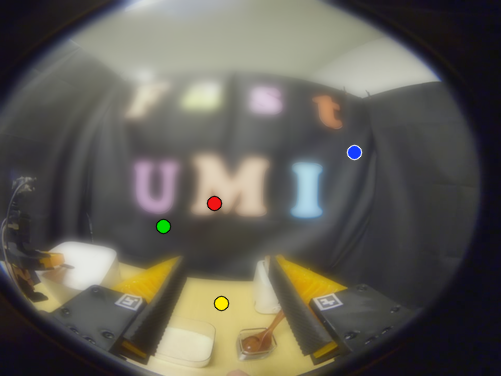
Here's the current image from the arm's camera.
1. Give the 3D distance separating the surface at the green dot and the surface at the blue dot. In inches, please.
about 46.7 inches
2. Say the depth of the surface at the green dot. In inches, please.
about 30.1 inches
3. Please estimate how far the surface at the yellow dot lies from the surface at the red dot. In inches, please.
about 20.3 inches
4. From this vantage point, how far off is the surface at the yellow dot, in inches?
about 18.7 inches
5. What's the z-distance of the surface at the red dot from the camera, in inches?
about 31.6 inches
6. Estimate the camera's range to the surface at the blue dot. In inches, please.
about 34.8 inches
